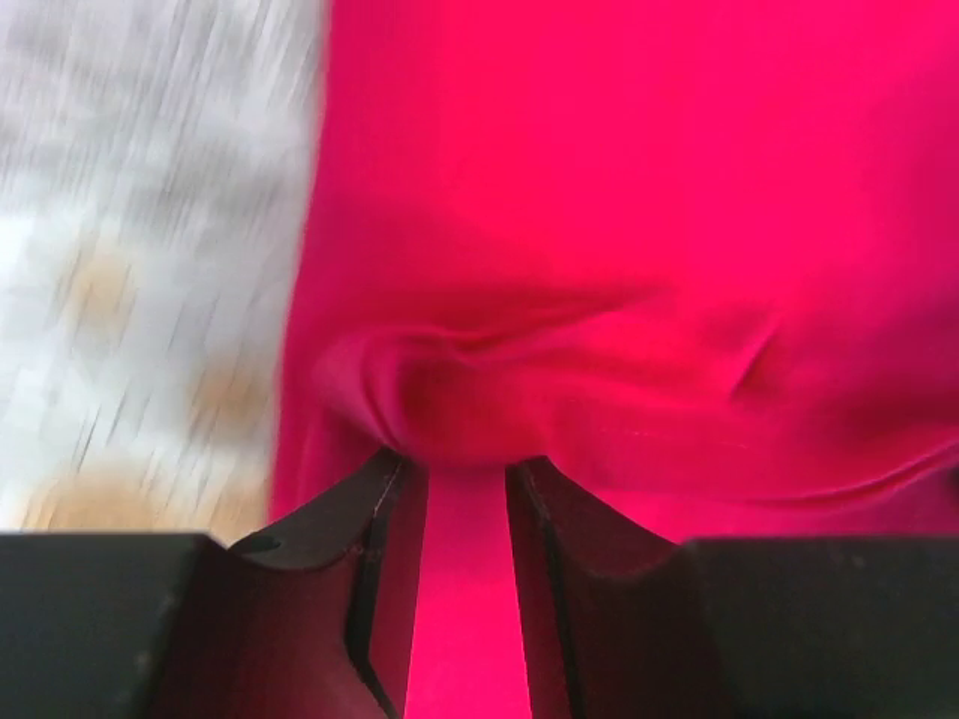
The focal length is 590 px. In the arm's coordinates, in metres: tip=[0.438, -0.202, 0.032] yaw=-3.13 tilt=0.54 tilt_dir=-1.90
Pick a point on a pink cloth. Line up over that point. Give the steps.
Pink cloth: pixel (634, 240)
Spot straight below the gripper: (462, 436)
Offset right in the image ≈ 0.040 m
Offset up in the image ≈ 0.050 m
Image right, in the arm's axes = (cos(yaw), sin(yaw)) = (cos(-3.13), sin(-3.13)) = (-1.000, -0.012)
Image up, in the arm's axes = (-sin(yaw), cos(yaw)) = (0.012, -1.000)
Move = offset right × image right + offset up × image up = 0.040 × (-1.000, -0.012) + 0.050 × (0.012, -1.000) = (-0.039, -0.050) m
Target = tip + move = (0.438, -0.202) + (-0.039, -0.050) = (0.399, -0.252) m
Length of the move = √((-0.039)² + (-0.050)²) = 0.063 m
Lined up before moving (within 0.02 m)? 0.063 ≥ 0.02, so no
